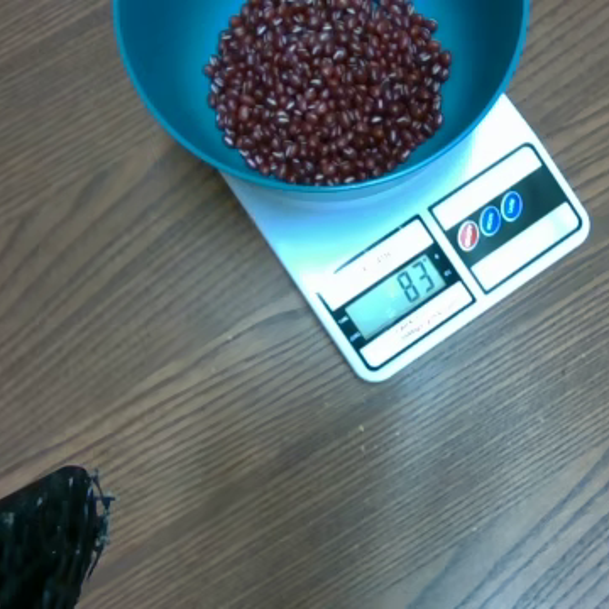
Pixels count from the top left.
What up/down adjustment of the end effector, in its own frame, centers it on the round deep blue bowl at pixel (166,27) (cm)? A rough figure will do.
8 up
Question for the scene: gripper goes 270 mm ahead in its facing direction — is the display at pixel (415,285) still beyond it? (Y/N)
N
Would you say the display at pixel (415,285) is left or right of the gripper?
right
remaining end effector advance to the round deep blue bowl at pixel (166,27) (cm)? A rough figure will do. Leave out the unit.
21
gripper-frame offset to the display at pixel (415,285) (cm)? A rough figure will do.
3 right / 5 down / 19 forward
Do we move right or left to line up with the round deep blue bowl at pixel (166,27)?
left
